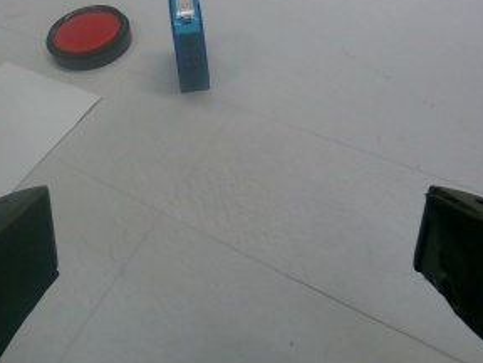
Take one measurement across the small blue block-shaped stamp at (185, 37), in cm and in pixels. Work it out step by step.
Real span ≈ 2.0 cm
Edges: (172, 39), (204, 35)
Span in pixels = sqrt((204 - 172)^2 + (39 - 35)^2) = 32 px
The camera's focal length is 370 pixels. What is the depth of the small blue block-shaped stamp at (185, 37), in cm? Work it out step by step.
Distance from the camera = focal length * real span / span in pixels = 370 * 2.0 / 32 = 23.1 cm
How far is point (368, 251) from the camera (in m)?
0.183
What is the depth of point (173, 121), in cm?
24.6
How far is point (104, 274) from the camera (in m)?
0.190
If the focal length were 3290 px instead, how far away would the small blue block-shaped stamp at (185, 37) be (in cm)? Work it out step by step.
Distance from the camera = focal length * real span / span in pixels = 3290 * 2.0 / 32 = 205.6 cm
